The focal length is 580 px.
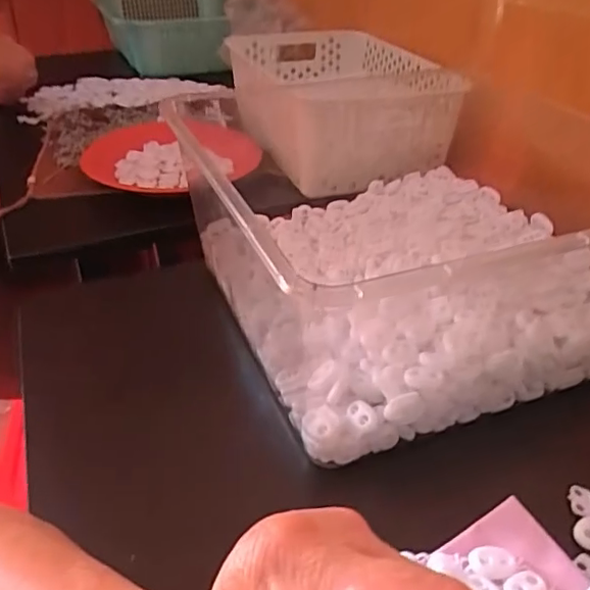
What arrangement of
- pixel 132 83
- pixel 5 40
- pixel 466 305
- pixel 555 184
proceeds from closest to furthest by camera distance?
pixel 466 305, pixel 555 184, pixel 5 40, pixel 132 83

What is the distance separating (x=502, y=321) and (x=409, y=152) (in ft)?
1.043

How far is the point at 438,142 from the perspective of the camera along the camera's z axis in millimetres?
639

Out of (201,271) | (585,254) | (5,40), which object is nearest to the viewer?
(585,254)

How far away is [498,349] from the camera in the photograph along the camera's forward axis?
1.105 ft

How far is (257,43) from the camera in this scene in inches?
31.35

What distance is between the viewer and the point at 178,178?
642mm

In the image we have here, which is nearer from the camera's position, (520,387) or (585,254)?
(520,387)

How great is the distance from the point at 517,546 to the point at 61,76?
1.076 m

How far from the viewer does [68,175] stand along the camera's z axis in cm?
64.7

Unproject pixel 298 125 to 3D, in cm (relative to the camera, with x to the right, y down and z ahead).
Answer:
(0.4, -18.0, 61.8)

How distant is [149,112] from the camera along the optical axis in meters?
0.798

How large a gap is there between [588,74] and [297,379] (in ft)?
1.315

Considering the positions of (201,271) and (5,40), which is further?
(5,40)

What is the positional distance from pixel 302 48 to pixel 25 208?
18.17 inches

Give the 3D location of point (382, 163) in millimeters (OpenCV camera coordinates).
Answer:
(94, -141, 628)

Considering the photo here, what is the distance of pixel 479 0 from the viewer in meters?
1.161

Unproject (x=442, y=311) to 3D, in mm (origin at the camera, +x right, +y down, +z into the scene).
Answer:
(92, 11, 364)

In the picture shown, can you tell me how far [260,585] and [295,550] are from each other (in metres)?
0.012

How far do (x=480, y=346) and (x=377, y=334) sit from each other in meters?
0.060

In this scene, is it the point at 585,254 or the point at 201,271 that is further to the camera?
the point at 201,271

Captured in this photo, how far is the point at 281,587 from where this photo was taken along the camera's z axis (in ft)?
0.469

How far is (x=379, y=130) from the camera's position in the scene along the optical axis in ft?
1.964
